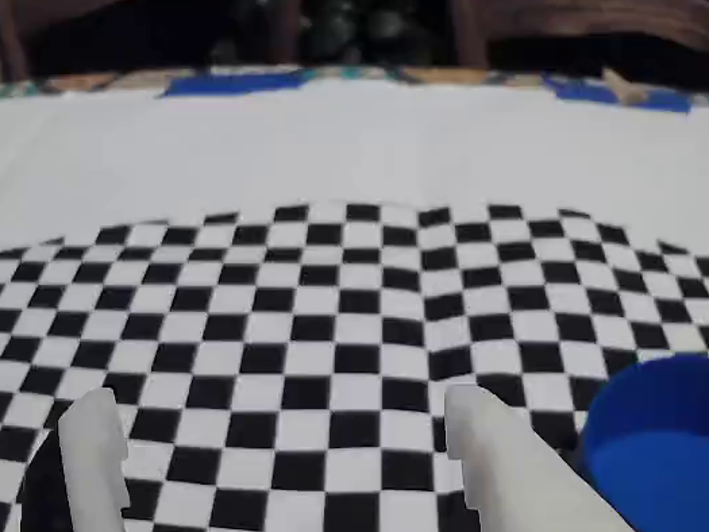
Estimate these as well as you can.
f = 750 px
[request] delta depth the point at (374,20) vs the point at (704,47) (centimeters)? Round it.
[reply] ~38 centimetres
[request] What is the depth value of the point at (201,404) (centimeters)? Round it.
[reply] ~30 centimetres
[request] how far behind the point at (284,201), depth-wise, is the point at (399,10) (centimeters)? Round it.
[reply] ~58 centimetres
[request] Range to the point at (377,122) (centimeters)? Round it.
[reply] ~53 centimetres
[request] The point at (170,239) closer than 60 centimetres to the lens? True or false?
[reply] True
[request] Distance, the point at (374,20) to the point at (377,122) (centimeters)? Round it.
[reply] ~55 centimetres
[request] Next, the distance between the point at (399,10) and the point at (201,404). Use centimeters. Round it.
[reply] ~84 centimetres
